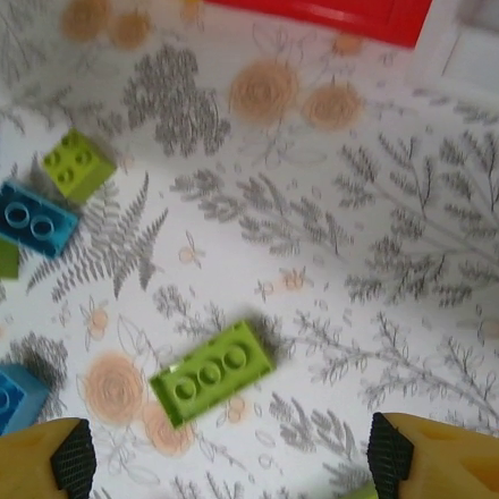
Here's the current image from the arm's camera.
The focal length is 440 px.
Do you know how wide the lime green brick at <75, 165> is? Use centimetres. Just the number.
3.5
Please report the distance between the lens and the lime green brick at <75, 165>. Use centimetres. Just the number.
26.7
